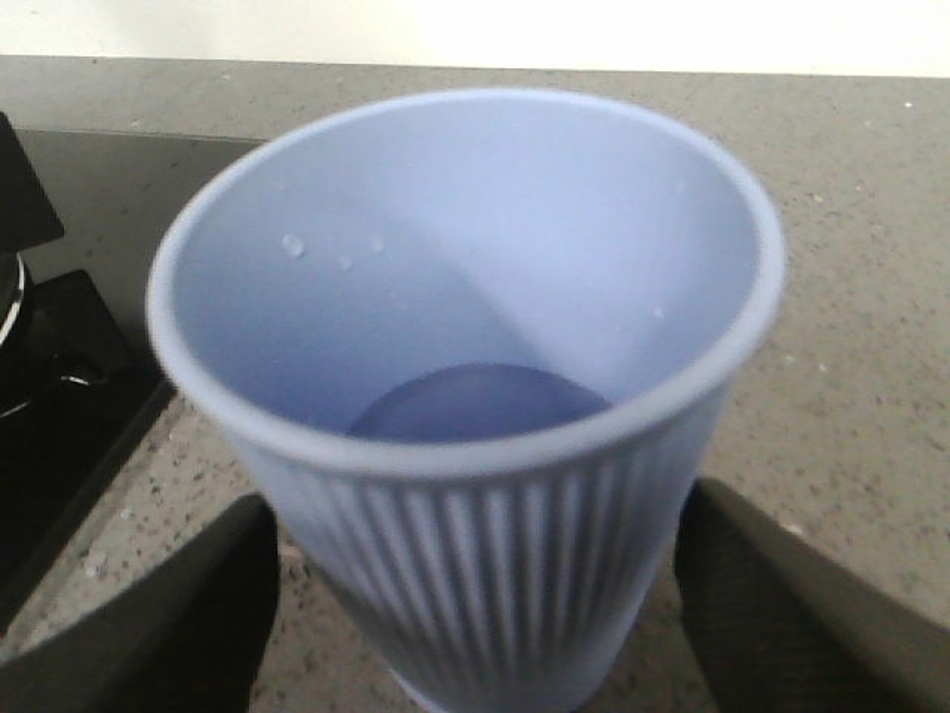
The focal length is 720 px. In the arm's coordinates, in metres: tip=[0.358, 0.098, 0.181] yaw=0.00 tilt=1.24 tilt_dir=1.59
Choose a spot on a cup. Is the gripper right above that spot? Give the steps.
Cup: at (520, 244)
Where the gripper would land: (509, 699)
Error right in the picture ≈ 0.010 m
Error up in the picture ≈ 0.040 m
Picture right, in the arm's axes = (cos(yaw), sin(yaw)) = (cos(0.00), sin(0.00)) = (1.000, 0.000)
Picture up, in the arm's axes = (-sin(yaw), cos(yaw)) = (0.000, 1.000)
Move = error right × picture right + error up × picture up = 0.010 × (1.000, 0.000) + 0.040 × (0.000, 1.000) = (0.010, 0.040) m
Goal = tip + move = (0.358, 0.098) + (0.010, 0.040) = (0.368, 0.138) m
Distance to move = √(0.010² + 0.040²) = 0.041 m
Lined up (within 0.02 m)? 0.041 ≥ 0.02, so no
